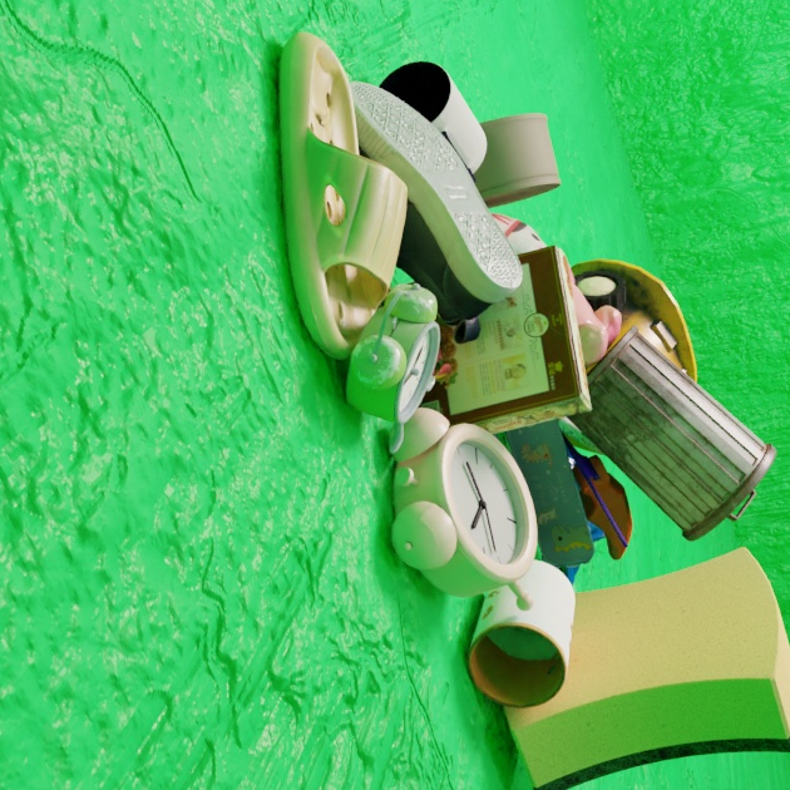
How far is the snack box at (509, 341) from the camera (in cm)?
98.9
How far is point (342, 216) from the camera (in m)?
0.811
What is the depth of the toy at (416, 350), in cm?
94.2
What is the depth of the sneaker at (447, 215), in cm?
96.9
